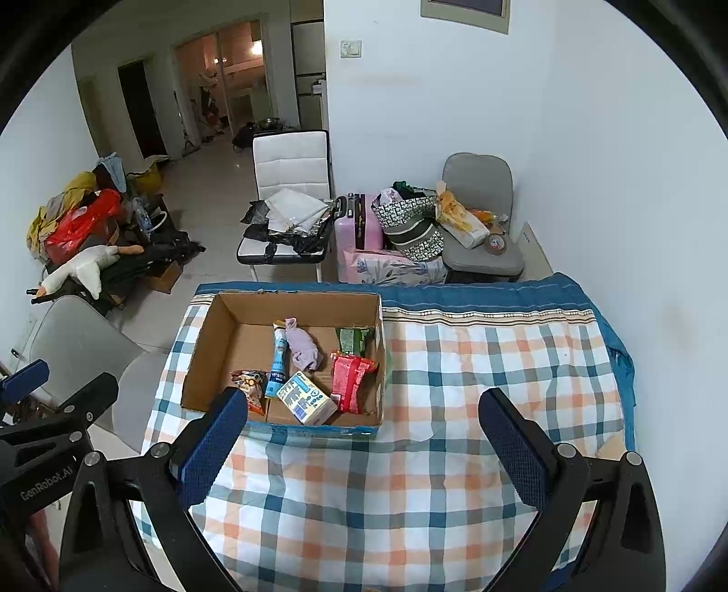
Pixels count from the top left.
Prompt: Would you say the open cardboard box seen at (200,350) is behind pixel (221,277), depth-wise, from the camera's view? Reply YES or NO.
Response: NO.

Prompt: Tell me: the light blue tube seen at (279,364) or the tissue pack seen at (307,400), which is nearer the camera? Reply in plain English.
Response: In this photo, of the light blue tube seen at (279,364) and the tissue pack seen at (307,400), the one closer to the camera is the tissue pack.

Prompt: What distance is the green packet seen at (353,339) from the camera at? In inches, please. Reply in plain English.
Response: The distance between the lens and the green packet seen at (353,339) is 20.8 in.

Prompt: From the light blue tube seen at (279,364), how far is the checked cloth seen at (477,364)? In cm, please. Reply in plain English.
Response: A straight line from the light blue tube seen at (279,364) to the checked cloth seen at (477,364) would be 40.3 cm long.

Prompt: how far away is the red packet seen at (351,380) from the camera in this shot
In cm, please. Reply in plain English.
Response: In this image, the depth of the red packet seen at (351,380) is roughly 46.3 cm.

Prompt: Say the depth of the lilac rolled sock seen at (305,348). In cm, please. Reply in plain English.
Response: In this image, the depth of the lilac rolled sock seen at (305,348) is roughly 52.8 cm.

